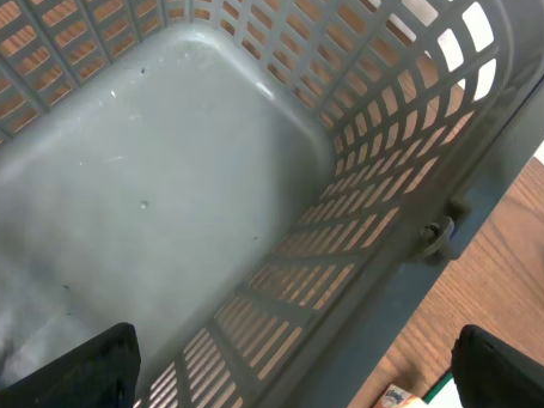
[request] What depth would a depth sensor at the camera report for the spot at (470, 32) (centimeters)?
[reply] Maybe 22 cm.
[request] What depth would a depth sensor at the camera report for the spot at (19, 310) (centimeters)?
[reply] Maybe 33 cm.
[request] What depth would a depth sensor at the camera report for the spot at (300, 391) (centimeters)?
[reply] Maybe 12 cm.
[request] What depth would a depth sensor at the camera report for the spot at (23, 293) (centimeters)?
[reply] Maybe 33 cm.
